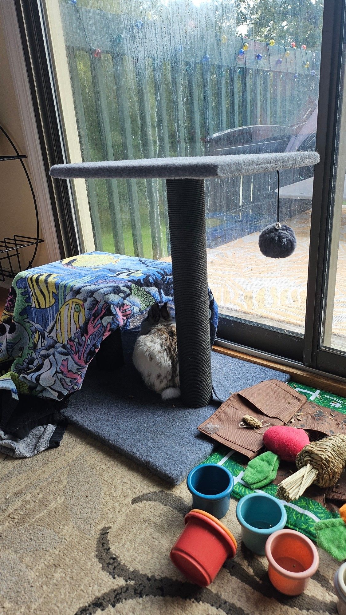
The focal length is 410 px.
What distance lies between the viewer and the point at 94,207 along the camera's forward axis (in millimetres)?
2258

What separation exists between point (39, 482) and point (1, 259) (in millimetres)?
2131

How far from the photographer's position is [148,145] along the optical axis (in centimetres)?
192

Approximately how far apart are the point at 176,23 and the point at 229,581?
1.89 m

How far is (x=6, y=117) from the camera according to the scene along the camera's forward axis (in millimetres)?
2418

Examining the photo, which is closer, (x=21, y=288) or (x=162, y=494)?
(x=162, y=494)

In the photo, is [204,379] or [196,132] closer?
[204,379]

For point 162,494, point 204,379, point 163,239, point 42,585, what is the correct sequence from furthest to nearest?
point 163,239
point 204,379
point 162,494
point 42,585

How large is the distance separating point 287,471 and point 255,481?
0.12 metres

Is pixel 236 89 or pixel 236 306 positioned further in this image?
pixel 236 306

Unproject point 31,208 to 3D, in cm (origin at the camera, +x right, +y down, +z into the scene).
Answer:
(-89, -62, 258)

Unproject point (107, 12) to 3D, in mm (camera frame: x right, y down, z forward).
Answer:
(-290, -1307, 1828)

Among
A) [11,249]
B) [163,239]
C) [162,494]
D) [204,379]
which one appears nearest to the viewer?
[162,494]

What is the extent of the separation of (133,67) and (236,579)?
6.35ft

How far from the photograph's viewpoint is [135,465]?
4.17ft

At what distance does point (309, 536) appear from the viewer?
1003 mm

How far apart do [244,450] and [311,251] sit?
746 millimetres

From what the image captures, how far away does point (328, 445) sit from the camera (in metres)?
1.12

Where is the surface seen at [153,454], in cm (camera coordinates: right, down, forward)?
(-6, 45, 126)

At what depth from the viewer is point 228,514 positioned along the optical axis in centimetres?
109

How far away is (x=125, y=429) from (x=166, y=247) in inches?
38.7

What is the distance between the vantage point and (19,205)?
2643 millimetres

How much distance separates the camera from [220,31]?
1.55 m
